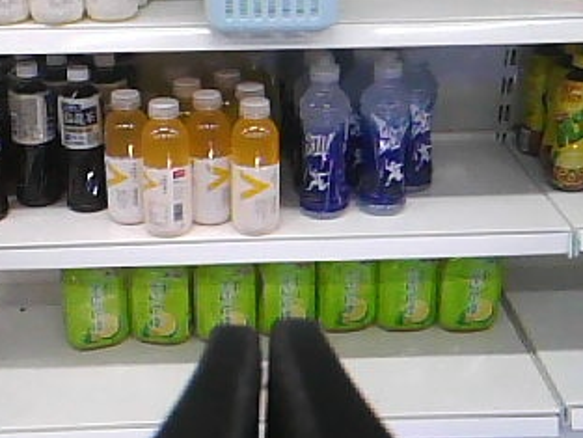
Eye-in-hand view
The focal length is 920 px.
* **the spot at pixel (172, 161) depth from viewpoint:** 119 cm
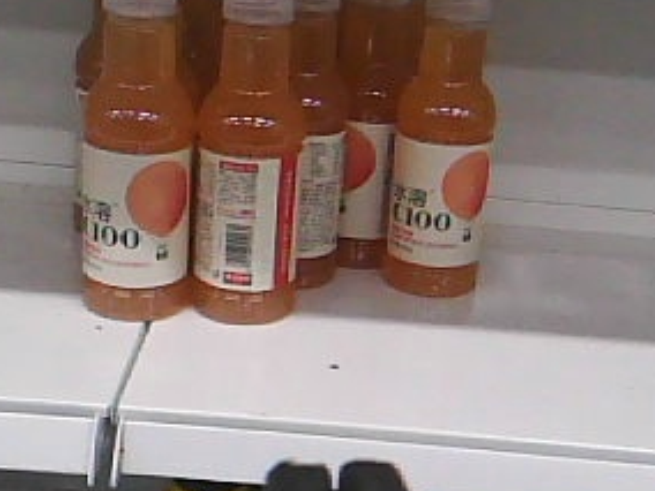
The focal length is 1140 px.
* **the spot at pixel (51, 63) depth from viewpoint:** 87 cm
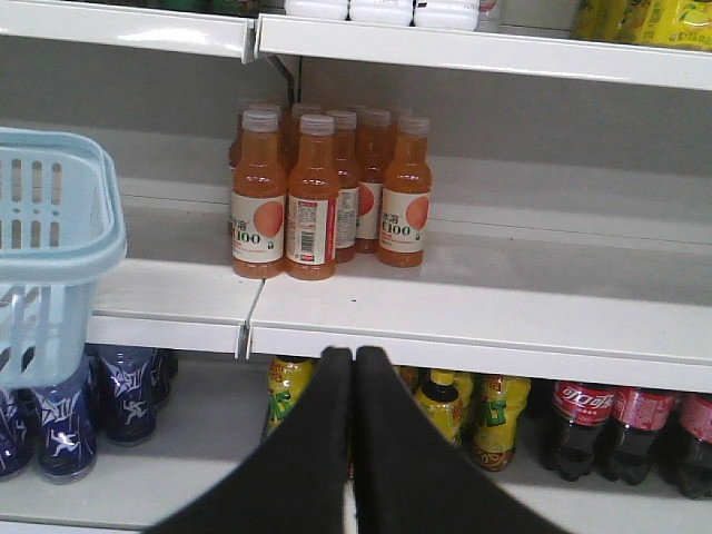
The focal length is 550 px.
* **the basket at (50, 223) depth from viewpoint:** 53 cm
